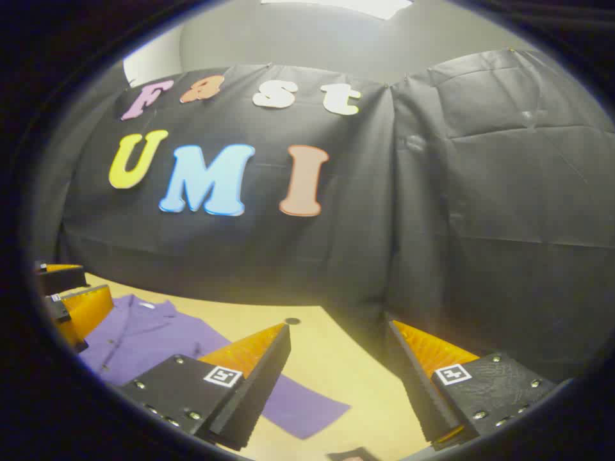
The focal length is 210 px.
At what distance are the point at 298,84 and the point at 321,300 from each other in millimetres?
1190

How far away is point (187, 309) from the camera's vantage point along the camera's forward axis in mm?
513

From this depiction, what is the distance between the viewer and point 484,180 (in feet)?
1.433

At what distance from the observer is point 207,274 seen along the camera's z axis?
708mm

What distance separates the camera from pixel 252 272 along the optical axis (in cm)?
75.2

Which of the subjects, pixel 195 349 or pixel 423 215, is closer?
pixel 195 349

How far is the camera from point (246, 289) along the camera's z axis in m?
0.746

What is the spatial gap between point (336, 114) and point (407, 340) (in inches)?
40.34

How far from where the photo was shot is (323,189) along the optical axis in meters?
0.813

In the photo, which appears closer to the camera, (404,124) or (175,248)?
(175,248)

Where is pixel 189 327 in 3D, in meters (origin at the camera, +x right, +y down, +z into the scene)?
(-0.309, 0.268, 0.403)

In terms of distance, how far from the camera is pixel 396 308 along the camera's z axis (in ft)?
2.279

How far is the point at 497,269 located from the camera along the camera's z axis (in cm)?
37.7

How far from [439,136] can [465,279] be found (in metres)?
0.599

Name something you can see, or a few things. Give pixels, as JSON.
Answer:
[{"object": "sleeve", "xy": [305, 406]}, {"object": "garment", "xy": [139, 339]}]

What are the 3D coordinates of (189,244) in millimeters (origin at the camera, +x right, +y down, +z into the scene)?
(-449, 57, 689)

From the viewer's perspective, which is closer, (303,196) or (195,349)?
(195,349)

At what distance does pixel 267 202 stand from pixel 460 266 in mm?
712
